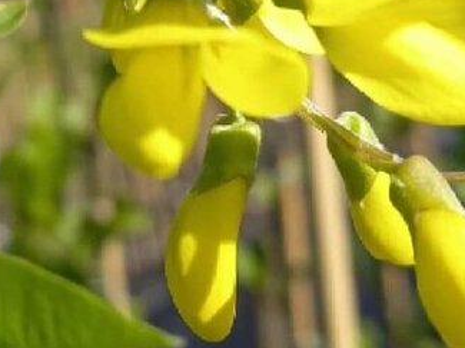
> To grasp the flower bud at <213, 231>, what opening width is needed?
0.5cm
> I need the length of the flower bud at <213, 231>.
1.7cm
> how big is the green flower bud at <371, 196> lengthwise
1.3cm
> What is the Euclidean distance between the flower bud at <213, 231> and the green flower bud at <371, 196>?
1.5cm
